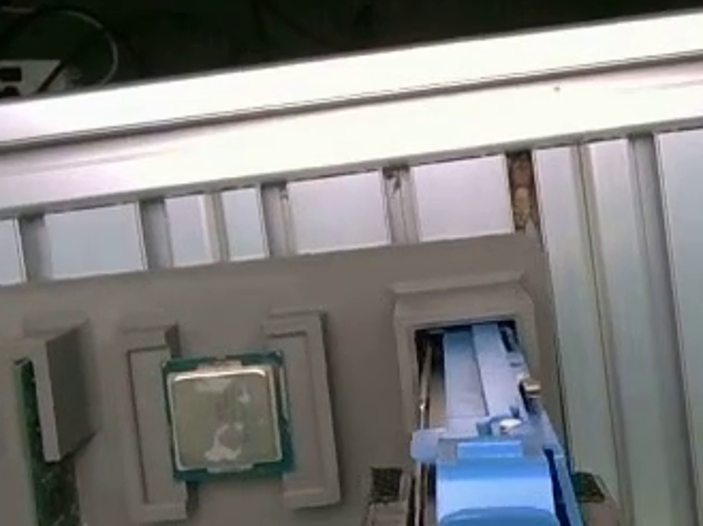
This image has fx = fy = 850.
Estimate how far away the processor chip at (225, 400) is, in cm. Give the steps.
Actual size ≈ 3.5 cm
Endpoints: (221, 359), (233, 474)
Apparent size = √((233 - 221)² + (474 - 359)²) = 116 px
Distance = focal length × actual size / apparent size = 850 × 3.5 / 116 = 25.6 cm
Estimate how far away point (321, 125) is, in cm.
27.1
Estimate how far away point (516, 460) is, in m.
0.14
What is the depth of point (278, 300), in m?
0.26
